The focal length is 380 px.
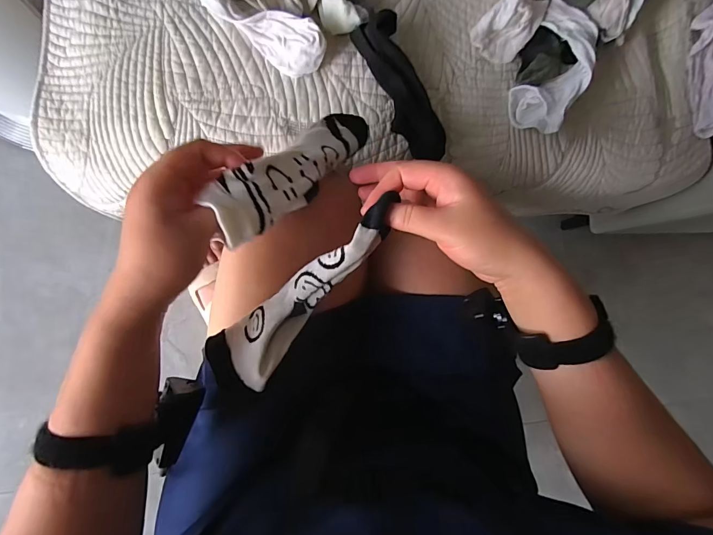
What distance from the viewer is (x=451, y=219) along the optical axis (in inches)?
11.18

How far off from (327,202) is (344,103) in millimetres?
141

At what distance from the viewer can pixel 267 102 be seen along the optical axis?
1.409ft

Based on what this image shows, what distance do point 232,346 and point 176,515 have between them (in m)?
0.191

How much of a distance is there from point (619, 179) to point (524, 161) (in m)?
0.158

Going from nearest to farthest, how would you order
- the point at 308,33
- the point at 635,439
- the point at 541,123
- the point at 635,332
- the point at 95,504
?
the point at 95,504 → the point at 635,439 → the point at 308,33 → the point at 541,123 → the point at 635,332

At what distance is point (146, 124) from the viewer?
420mm

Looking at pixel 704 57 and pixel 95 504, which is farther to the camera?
pixel 704 57

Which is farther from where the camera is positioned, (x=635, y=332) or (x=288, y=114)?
(x=635, y=332)

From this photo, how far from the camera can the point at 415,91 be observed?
0.430 metres

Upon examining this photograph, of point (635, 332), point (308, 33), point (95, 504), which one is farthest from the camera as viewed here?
point (635, 332)

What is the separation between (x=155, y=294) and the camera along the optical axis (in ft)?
0.884

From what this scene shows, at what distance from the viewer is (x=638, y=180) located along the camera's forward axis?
54.8 centimetres

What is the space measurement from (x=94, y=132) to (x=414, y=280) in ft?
1.275

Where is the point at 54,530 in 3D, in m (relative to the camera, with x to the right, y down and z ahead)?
(-0.188, 0.164, 0.238)

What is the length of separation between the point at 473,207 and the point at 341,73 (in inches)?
10.25

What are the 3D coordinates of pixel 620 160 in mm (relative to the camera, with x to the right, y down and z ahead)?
(356, -144, 521)

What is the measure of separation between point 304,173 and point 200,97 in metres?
0.188

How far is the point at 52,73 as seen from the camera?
0.425 m

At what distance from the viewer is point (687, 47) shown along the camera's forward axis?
50.4 centimetres

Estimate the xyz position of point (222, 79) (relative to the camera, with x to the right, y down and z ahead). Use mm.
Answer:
(-149, -208, 423)

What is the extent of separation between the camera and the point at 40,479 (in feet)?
0.805

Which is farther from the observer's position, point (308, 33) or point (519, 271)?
point (308, 33)
